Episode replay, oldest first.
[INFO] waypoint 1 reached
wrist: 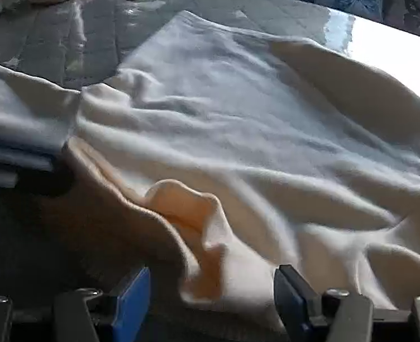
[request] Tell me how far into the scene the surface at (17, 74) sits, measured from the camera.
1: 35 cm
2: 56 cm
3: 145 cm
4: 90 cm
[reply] 1
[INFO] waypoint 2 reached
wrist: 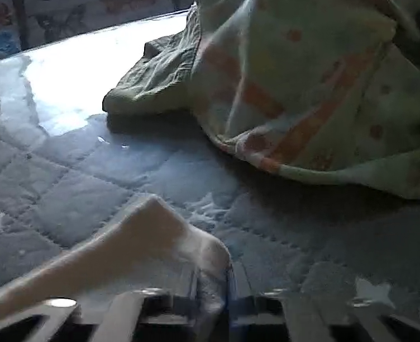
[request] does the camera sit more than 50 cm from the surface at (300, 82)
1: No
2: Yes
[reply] 1
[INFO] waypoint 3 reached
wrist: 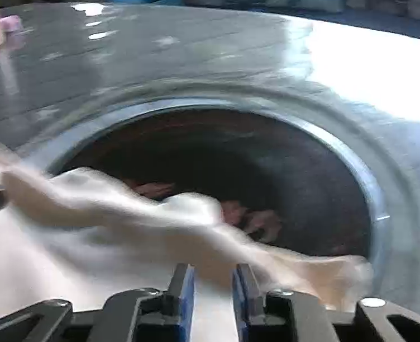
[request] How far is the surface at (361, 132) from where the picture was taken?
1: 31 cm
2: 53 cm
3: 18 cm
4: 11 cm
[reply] 1
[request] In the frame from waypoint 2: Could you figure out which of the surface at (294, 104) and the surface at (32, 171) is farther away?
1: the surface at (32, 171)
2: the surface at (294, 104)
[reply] 1
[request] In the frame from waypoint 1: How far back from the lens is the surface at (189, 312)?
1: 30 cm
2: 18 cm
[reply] 2
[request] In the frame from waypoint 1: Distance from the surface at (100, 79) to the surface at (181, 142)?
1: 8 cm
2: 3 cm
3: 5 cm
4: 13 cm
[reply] 4
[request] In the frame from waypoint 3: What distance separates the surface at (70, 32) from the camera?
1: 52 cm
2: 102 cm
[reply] 1
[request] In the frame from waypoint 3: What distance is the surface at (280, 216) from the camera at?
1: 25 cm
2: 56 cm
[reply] 1
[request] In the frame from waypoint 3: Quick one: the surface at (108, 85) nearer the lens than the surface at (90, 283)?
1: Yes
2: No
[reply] 2
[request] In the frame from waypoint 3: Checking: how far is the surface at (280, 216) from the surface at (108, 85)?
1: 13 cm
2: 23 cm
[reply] 2
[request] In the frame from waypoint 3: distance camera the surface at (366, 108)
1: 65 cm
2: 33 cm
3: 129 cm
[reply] 2
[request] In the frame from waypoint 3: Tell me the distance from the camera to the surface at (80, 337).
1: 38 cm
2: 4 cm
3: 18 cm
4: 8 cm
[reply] 4
